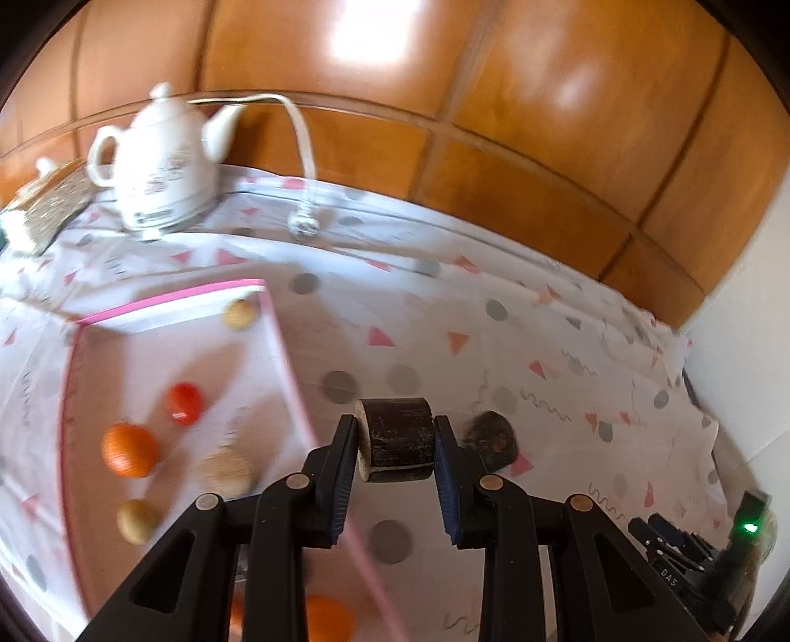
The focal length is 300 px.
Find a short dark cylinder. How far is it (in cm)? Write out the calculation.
Position in the image: (399, 442)
Endpoints: (394, 398), (398, 482)
Apparent span = √((398 − 394)² + (482 − 398)²) = 84 px
Physical span ≈ 3.2 cm
Depth = focal length × physical span / apparent span = 300 × 3.2 / 84 = 11.4 cm
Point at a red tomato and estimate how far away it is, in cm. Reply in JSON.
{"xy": [184, 403], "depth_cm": 16.1}
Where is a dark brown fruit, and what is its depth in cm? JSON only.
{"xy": [492, 440], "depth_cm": 21.4}
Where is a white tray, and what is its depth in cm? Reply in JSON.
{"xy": [277, 336], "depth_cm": 20.8}
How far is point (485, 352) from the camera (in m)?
0.31
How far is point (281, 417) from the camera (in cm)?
19.9
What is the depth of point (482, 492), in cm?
6.9
